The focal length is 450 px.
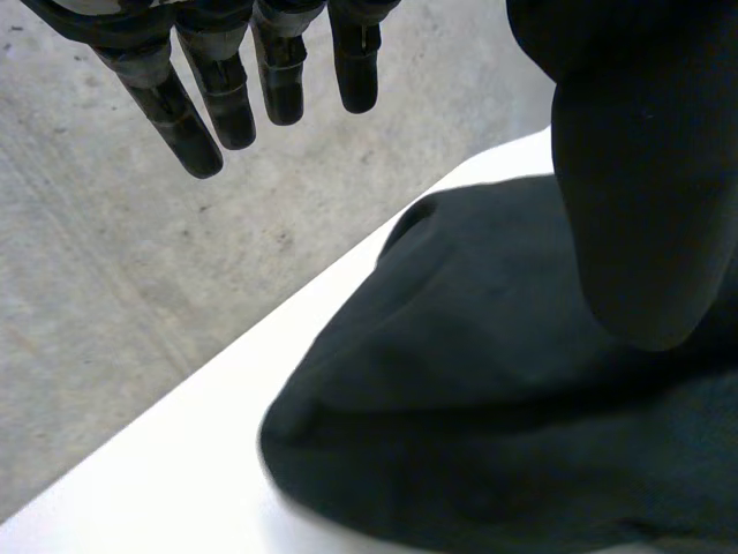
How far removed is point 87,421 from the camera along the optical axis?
52.1cm

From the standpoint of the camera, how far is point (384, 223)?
2.575 ft

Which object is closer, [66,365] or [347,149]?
[66,365]

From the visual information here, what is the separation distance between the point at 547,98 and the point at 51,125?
1003mm

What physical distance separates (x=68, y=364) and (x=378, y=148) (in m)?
0.548

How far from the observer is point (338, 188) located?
727 millimetres

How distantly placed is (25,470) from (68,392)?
0.286ft

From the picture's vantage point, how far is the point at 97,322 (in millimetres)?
529

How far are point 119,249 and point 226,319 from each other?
15.9 cm

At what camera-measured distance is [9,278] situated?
0.482 meters

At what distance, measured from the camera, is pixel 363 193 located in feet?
2.485

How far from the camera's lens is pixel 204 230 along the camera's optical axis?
60.4cm

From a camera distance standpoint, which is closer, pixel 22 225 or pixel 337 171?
pixel 22 225

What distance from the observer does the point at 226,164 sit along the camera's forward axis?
2.030ft

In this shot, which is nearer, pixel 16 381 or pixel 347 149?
pixel 16 381

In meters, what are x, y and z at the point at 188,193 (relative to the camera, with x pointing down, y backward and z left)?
(-0.115, -0.592, 0.238)

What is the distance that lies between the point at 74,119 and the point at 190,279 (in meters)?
0.226

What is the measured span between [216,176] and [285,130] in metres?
0.128

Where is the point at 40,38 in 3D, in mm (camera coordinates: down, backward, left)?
(-269, -499, 366)

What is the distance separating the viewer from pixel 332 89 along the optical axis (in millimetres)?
712

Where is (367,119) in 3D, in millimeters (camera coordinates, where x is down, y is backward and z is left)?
(-270, -756, 5)
